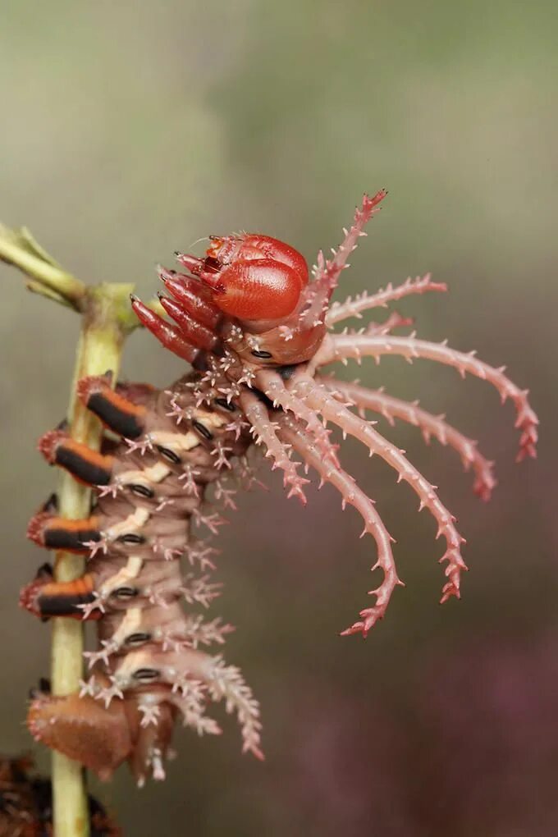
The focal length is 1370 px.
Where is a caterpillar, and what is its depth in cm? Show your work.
Position in the image: (197, 470)
Endpoints: (62, 751), (385, 194)
Span in pixels = sqrt((385 - 62)^2 + (751 - 194)^2) = 644 px
Physical span: about 5.5 cm
Depth = focal length * physical span / span in pixels = 1370 * 5.5 / 644 = 11.7 cm
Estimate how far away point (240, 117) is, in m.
0.16
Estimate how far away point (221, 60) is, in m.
0.16
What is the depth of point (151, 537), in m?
0.12
